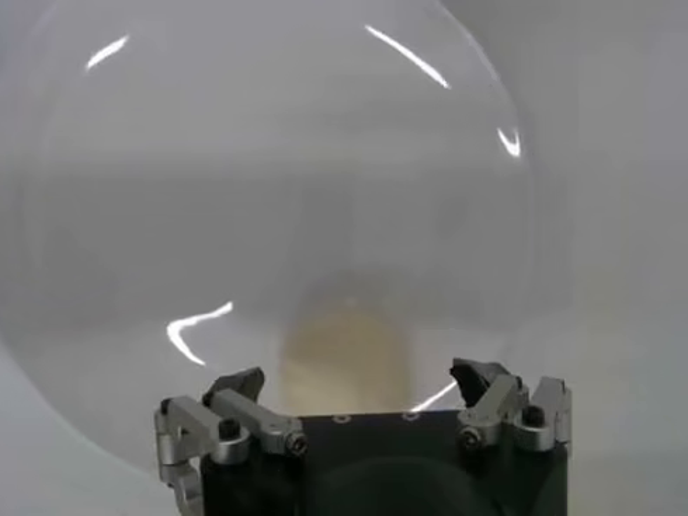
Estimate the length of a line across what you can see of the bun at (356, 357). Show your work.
True span ≈ 7.9 cm
Edges: (279, 361), (407, 355)
Apparent span = √((407 - 279)² + (361 - 355)²) = 128 px
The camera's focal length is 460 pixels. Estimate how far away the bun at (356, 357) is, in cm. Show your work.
Distance = focal length × true span / apparent span = 460 × 7.9 / 128 = 28.4 cm
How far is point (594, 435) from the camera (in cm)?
32.0
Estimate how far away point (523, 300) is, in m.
0.302
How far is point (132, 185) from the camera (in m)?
0.260
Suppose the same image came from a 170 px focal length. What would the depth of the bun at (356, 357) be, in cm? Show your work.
Distance = focal length × true span / apparent span = 170 × 7.9 / 128 = 10.5 cm
